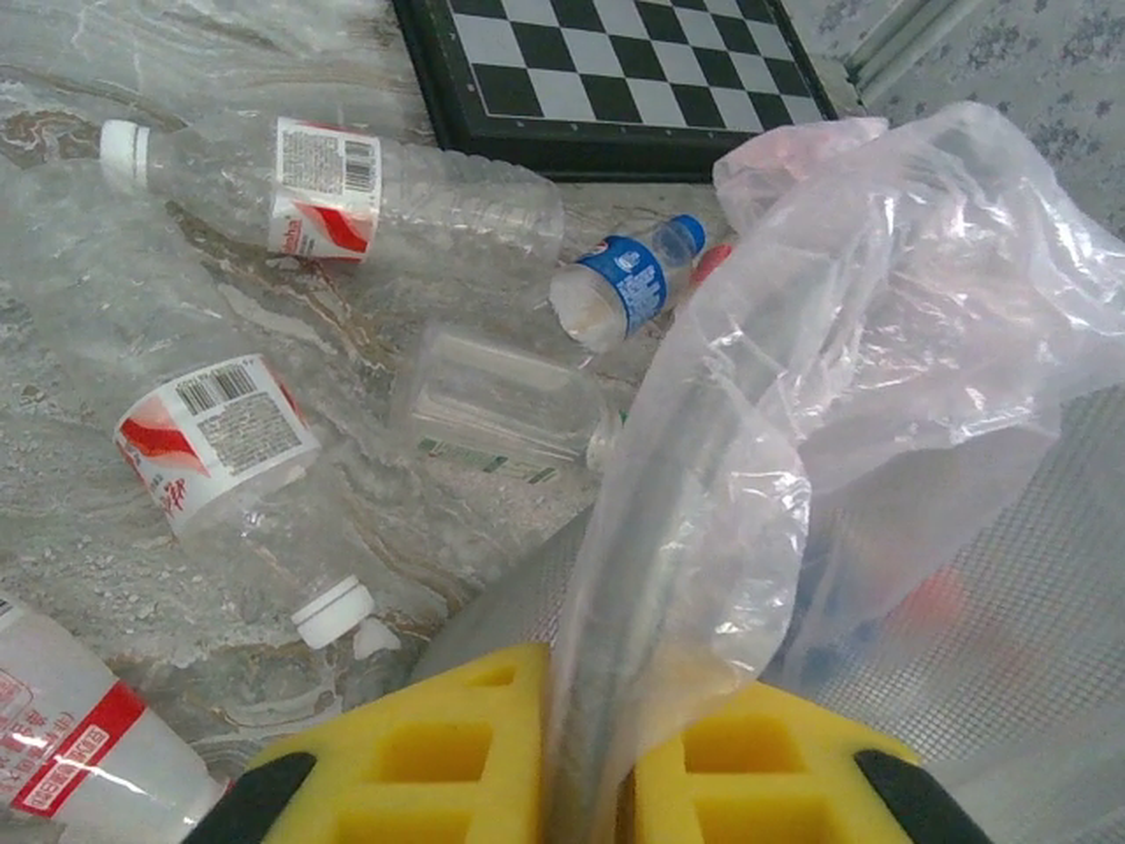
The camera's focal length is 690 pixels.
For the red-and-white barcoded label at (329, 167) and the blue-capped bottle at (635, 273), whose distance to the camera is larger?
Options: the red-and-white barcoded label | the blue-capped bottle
the blue-capped bottle
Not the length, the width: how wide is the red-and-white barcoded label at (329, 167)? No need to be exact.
2 inches
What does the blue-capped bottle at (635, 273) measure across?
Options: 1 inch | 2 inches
2 inches
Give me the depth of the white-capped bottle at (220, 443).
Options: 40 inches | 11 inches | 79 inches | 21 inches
11 inches
